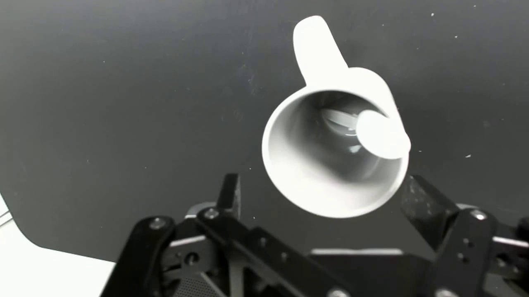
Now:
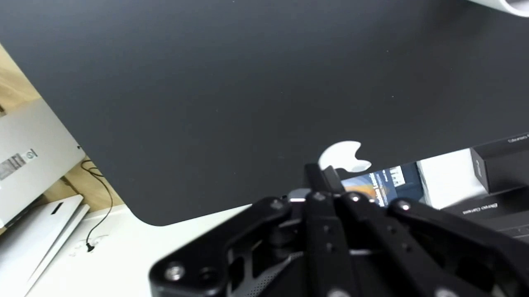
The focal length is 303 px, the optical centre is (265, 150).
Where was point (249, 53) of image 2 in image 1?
[117, 117]
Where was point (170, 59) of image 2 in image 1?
[48, 96]
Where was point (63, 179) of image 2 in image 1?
hidden
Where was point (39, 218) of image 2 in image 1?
hidden
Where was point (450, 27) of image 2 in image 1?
hidden
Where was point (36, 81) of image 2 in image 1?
out of view
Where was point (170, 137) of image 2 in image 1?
[47, 168]
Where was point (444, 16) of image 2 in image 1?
hidden
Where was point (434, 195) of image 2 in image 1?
out of view
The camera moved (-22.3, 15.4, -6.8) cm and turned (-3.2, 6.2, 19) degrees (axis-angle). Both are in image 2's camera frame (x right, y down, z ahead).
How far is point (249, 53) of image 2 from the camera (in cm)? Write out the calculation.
Match in image 1: (117, 117)
Lens distortion: small
With the camera's turn undone = (117, 117) rotated by (3.2, -6.2, -19) degrees = (68, 157)
Parallax in x = 68 - 249 = -181 px
Pixels from centre = 68 - 265 = -197 px
Depth = (focal length * move right - pixels from centre * move ahead) / parallax = (303 * (-22.3) - (-197) * (-6.8)) / (-181) = (-6756.9 - 1339.6) / (-181) = -8096.5 / (-181) = 44.7 cm
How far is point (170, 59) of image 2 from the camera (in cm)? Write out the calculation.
Match in image 1: (48, 96)
Lens distortion: small
With the camera's turn undone = (48, 96) rotated by (3.2, -6.2, -19) degrees = (-16, 160)
Parallax in x = -16 - 170 = -186 px
Pixels from centre = -16 - 265 = -281 px
Depth = (focal length * move right - pixels from centre * move ahead) / parallax = (303 * (-22.3) - (-281) * (-6.8)) / (-186) = (-6756.9 - 1910.8) / (-186) = -8667.7 / (-186) = 46.6 cm
